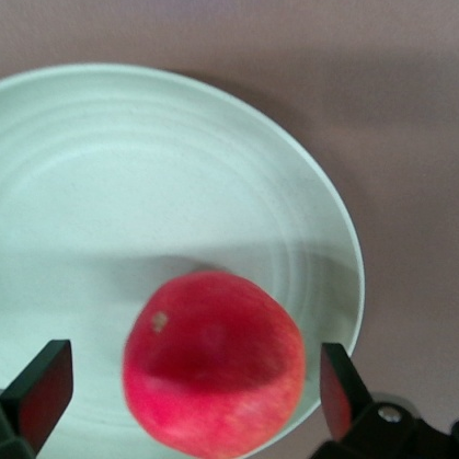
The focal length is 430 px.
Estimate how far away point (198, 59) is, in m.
0.187
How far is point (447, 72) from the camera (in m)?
0.191
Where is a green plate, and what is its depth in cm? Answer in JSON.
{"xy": [38, 218], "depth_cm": 20.6}
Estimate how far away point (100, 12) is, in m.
0.179
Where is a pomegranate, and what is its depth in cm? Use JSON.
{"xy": [214, 362], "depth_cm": 15.0}
